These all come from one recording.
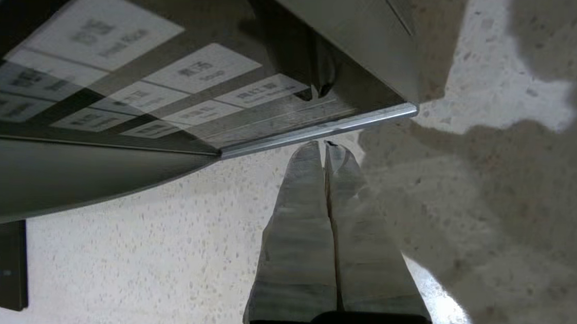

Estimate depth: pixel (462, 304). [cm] 13.5 centimetres
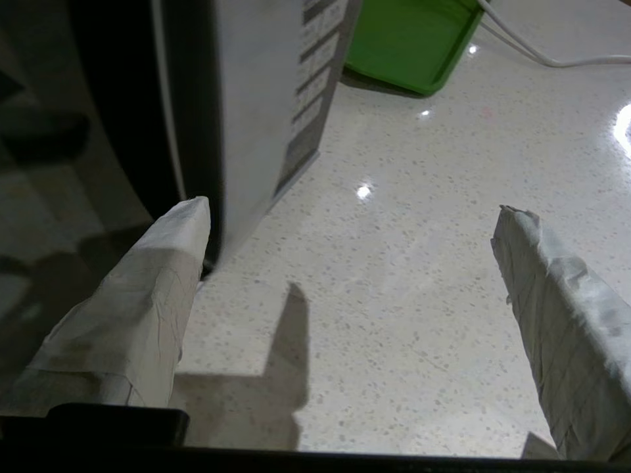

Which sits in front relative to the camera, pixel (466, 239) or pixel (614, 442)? pixel (614, 442)
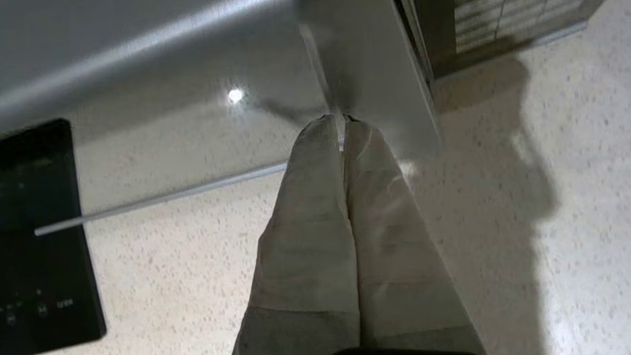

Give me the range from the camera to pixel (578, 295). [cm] 31.9 centimetres
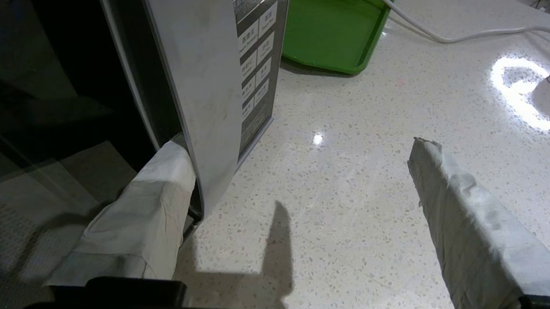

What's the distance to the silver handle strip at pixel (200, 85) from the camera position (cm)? 11.5 centimetres
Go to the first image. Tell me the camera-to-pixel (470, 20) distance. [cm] 13.4 centimetres
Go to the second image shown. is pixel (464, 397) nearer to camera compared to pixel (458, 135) yep
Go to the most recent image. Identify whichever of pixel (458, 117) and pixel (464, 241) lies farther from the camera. pixel (458, 117)
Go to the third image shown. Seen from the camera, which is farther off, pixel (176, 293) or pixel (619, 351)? pixel (176, 293)
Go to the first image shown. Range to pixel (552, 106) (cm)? 11.8 centimetres
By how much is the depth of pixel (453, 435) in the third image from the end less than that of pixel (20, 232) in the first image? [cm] 14.3 centimetres
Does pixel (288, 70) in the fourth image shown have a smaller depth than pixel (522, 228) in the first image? nope
